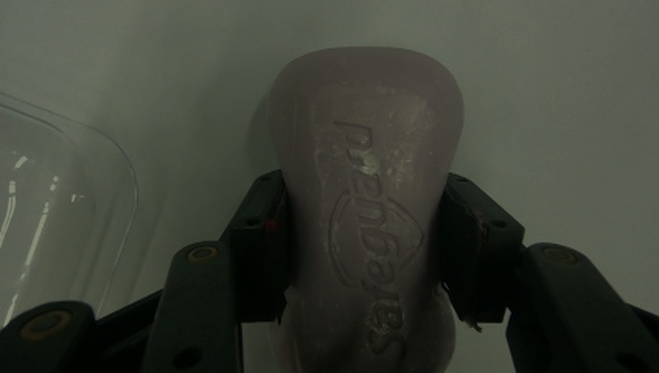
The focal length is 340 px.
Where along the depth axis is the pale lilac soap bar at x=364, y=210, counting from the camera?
Its depth is about 7.8 cm.
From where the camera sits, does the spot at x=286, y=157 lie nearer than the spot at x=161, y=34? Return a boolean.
True
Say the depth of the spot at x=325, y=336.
It's roughly 8.2 cm from the lens.
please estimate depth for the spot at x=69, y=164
Its depth is about 11.0 cm.
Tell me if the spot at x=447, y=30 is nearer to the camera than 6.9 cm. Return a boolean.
False
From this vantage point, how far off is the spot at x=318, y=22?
About 10.9 cm.
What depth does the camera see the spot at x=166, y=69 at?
Depth: 10.9 cm.
